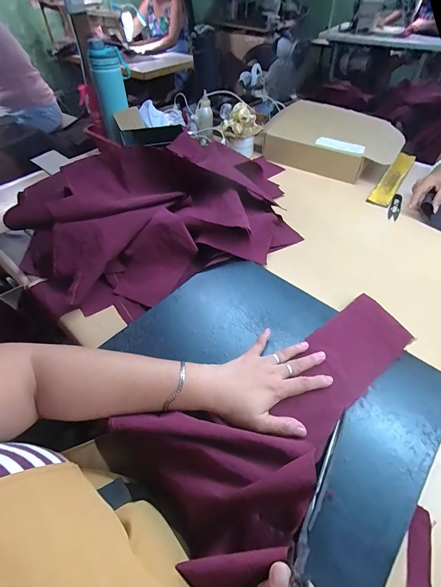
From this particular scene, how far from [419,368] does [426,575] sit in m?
0.213

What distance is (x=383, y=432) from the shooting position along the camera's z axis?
1.113 feet

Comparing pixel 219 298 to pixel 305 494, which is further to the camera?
pixel 219 298

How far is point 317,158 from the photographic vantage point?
71.2 centimetres

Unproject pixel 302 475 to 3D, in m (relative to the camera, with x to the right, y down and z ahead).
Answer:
(0.078, 0.172, 0.270)

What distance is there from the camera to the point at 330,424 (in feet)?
1.137

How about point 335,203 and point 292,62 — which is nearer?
point 335,203

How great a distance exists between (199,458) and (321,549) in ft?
0.474

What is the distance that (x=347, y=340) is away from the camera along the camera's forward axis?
0.406m

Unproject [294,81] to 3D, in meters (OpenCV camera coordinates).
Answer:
(0.272, -0.774, 1.045)

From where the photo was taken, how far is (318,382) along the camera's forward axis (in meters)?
0.369

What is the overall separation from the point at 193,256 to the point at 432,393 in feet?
1.307

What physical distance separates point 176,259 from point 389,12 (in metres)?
2.319

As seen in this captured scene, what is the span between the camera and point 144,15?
1.438 m

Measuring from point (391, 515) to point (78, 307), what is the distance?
0.487 meters

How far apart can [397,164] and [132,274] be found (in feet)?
2.271

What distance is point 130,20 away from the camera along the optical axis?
141.1 cm

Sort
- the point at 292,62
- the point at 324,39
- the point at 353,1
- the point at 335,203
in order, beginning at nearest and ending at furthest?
the point at 335,203 → the point at 292,62 → the point at 353,1 → the point at 324,39

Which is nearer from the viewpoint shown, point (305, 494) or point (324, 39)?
point (305, 494)

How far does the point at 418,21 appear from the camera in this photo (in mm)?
1749

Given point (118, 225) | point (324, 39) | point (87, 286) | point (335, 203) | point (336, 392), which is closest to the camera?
point (336, 392)

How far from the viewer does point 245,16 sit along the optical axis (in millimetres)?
2001

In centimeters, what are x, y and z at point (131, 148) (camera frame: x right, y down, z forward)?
(-17.7, -28.8, 56.7)
